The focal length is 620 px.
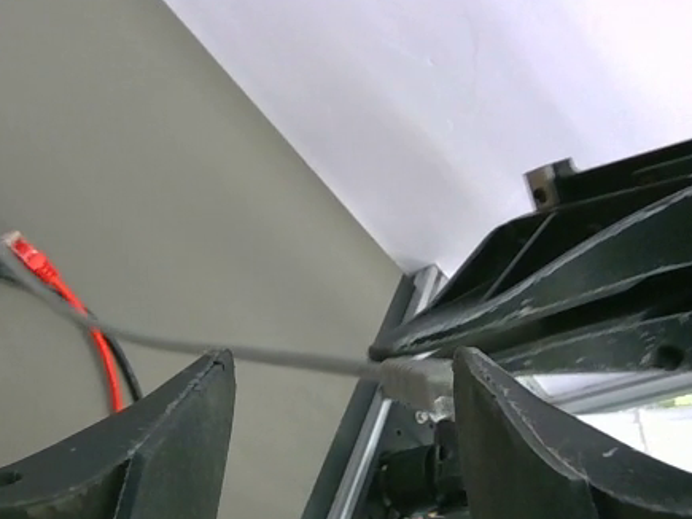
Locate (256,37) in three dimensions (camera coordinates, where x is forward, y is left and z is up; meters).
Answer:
(0.708, 0.101, 0.250)

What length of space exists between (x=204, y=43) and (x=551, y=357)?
608mm

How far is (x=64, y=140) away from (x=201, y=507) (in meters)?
0.459

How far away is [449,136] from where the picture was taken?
0.708 meters

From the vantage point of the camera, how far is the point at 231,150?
0.642m

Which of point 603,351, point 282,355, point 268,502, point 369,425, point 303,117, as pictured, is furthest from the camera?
point 303,117

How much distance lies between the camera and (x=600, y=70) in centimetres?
61.7

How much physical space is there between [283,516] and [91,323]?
225 millimetres

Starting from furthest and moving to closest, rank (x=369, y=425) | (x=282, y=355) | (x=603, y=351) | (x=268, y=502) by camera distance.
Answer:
(x=369, y=425) → (x=282, y=355) → (x=268, y=502) → (x=603, y=351)

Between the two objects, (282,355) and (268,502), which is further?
(282,355)

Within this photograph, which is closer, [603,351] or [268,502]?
[603,351]

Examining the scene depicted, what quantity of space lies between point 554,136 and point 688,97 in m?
0.128

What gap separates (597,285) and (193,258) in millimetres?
427

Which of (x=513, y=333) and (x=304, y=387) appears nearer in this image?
(x=513, y=333)

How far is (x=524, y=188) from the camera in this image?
720mm

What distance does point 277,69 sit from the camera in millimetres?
721

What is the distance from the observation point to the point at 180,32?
0.656 m

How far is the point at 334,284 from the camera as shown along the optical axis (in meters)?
0.678

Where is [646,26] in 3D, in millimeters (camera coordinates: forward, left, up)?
(581, -278, 215)

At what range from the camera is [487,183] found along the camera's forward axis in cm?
73.1

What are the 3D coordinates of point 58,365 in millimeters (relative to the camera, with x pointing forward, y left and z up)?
(426, 201, -74)

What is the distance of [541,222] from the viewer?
0.210m

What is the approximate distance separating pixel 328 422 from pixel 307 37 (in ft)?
1.354
